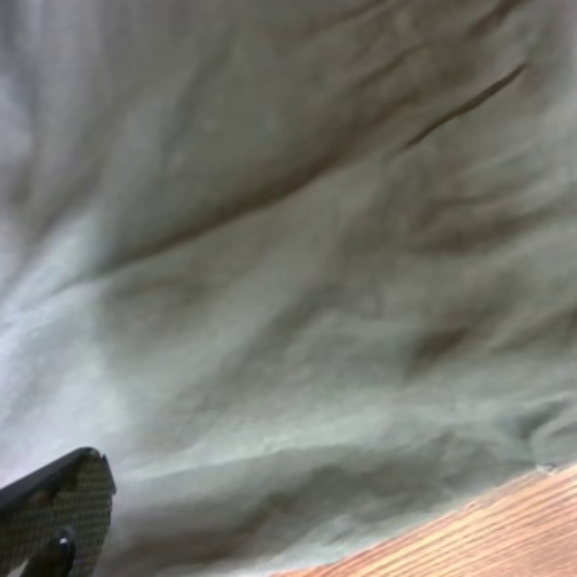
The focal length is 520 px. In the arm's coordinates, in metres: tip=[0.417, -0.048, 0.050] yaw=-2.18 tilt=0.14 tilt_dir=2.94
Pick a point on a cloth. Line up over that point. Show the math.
Cloth: at (270, 239)
Where the gripper would land: (342, 304)
Offset right in the image ≈ -0.018 m
Offset up in the image ≈ 0.020 m
Image right, in the arm's axes = (cos(yaw), sin(yaw)) = (cos(-2.18), sin(-2.18)) = (-0.572, -0.820)
Image up, in the arm's axes = (-sin(yaw), cos(yaw)) = (0.820, -0.572)
Move = offset right × image right + offset up × image up = -0.018 × (-0.572, -0.820) + 0.020 × (0.820, -0.572) = (0.027, 0.003) m
Goal = tip + move = (0.417, -0.048) + (0.027, 0.003) = (0.444, -0.045) m
Length of the move = √(0.027² + 0.003²) = 0.027 m
Already lined up (within 0.02 m)? 0.027 ≥ 0.02, so no
